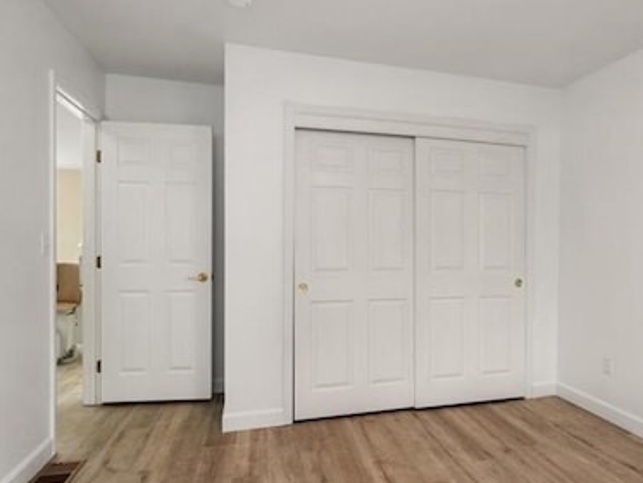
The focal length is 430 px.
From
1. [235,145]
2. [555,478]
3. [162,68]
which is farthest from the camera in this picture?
[162,68]

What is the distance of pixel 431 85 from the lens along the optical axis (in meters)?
2.98

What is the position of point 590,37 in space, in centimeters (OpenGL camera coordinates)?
(162, 123, -234)

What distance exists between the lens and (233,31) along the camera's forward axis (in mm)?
2615

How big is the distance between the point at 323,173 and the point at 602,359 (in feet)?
7.63

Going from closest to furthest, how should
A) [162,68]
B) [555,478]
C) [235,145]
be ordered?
1. [555,478]
2. [235,145]
3. [162,68]

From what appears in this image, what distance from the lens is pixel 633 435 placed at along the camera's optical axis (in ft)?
7.89

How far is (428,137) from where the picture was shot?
2.98 m

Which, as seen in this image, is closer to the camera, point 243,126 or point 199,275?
point 243,126

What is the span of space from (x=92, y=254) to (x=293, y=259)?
5.04 feet

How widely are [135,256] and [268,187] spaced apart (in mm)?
1222

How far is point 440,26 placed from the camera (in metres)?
2.36

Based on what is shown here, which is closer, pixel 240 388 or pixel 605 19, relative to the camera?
pixel 605 19

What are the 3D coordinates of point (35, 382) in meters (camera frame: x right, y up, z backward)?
(-1.42, -0.71, -2.39)

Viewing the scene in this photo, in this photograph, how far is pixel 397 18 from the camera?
2305mm

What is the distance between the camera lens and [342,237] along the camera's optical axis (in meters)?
2.94

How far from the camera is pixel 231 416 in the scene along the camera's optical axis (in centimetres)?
277

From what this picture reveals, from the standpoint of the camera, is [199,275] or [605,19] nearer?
[605,19]

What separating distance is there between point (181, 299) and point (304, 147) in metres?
1.48

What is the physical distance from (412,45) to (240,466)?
8.65 ft

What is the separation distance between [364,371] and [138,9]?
256 centimetres

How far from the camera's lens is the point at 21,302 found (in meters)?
2.26

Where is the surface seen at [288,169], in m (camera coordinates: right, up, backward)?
(-0.19, 0.47, -2.81)
